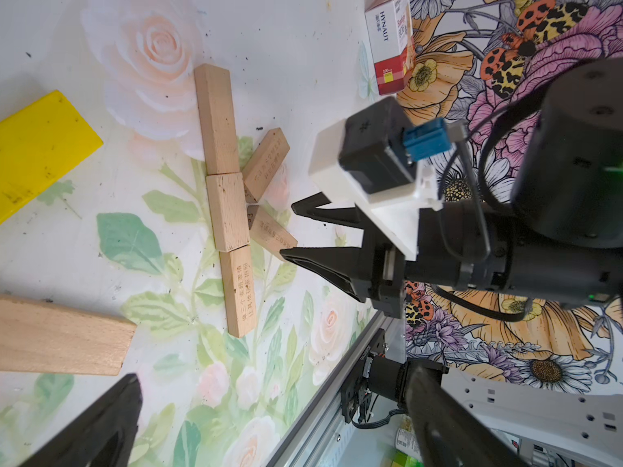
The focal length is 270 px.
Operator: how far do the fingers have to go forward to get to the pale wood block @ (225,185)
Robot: about 15.2 centimetres
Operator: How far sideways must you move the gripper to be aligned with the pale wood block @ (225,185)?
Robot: left by 4.2 centimetres
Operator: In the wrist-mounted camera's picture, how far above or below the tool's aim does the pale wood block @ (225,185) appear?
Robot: up by 2.2 centimetres
